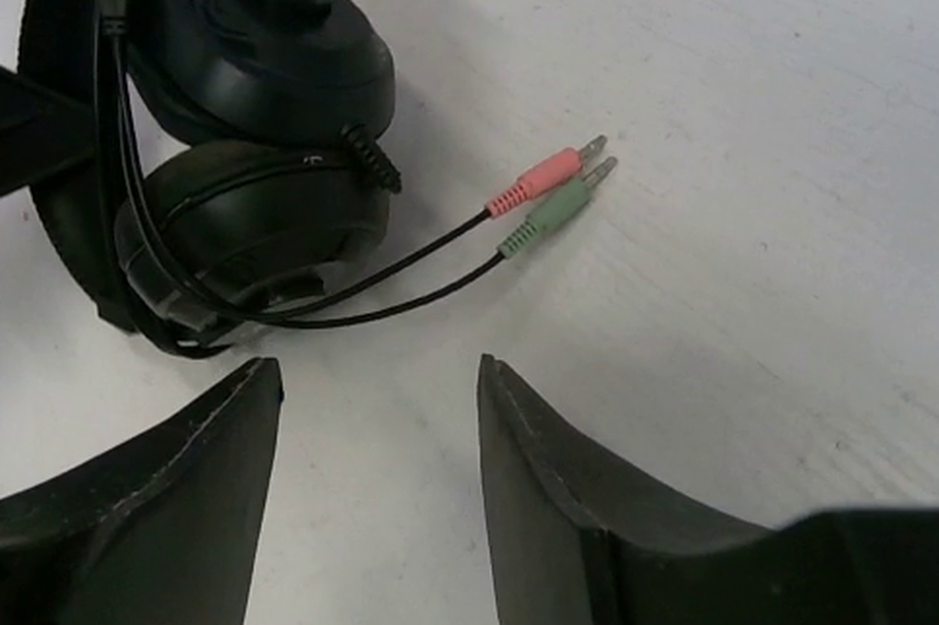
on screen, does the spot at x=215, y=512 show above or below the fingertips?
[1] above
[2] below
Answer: 2
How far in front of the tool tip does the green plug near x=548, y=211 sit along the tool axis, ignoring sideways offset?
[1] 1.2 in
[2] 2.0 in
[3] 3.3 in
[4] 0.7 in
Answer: 3
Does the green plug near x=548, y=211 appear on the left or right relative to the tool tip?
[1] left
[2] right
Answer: 2
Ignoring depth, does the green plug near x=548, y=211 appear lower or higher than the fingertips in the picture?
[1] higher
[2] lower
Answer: 1
